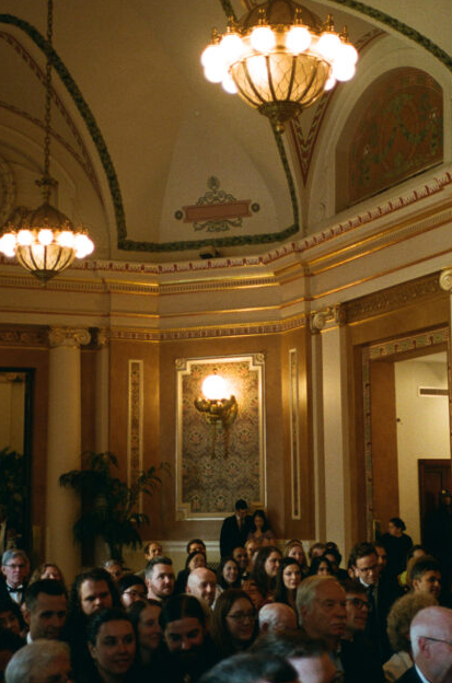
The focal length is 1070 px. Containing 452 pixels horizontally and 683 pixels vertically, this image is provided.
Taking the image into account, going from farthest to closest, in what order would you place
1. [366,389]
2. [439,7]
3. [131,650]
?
[366,389] → [439,7] → [131,650]

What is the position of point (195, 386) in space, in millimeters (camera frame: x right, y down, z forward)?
(-383, 570, 13520)

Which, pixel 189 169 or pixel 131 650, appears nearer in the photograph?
pixel 131 650

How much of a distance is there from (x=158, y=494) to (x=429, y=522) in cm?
338

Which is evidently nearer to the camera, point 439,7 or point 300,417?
point 439,7

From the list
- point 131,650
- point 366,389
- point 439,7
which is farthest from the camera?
point 366,389

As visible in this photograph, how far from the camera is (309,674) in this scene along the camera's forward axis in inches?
112

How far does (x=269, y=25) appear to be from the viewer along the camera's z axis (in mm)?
5810

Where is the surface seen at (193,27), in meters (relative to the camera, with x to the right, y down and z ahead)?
(-0.36, -3.39, 11.48)

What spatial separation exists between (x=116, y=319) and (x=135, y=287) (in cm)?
47

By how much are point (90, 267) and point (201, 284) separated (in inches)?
55.4

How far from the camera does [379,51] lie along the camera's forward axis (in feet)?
37.1

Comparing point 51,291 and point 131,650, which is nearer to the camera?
point 131,650

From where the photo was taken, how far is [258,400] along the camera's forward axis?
517 inches

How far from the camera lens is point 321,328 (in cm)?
1245

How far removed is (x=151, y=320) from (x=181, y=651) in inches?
366

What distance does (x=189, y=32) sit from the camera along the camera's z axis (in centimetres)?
1157

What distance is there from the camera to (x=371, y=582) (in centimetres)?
704

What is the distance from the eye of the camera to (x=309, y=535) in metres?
12.4

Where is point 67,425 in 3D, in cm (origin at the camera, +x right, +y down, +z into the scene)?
(-191, 101, 1308)

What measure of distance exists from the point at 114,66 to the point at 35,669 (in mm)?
9948

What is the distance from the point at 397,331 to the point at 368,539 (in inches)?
94.6

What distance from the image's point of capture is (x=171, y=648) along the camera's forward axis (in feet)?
14.9
